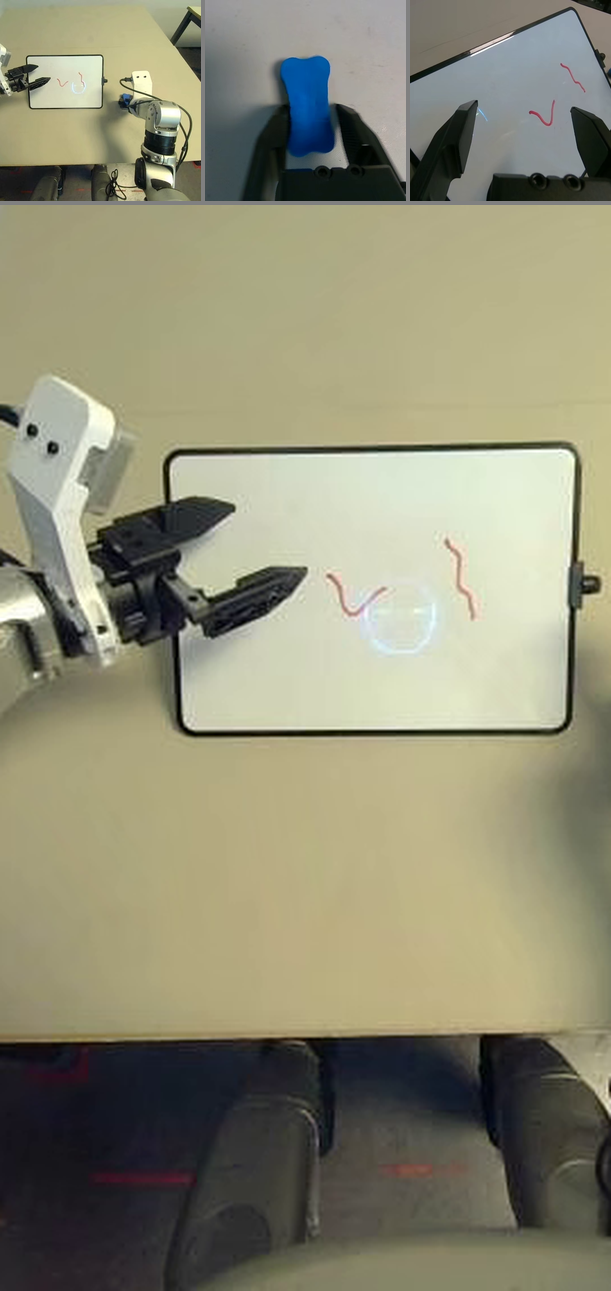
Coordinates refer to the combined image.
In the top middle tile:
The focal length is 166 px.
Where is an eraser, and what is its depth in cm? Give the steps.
Pixel: (306, 108)
Endpoints: (304, 58), (310, 152)
Apparent size = √((310 − 304)² + (152 − 58)²) = 94 px
Actual size ≈ 7.3 cm
Depth = focal length × actual size / apparent size = 166 × 7.3 / 94 = 12.9 cm
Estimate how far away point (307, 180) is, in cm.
6.2
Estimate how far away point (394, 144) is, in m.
0.157
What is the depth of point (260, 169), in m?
0.070
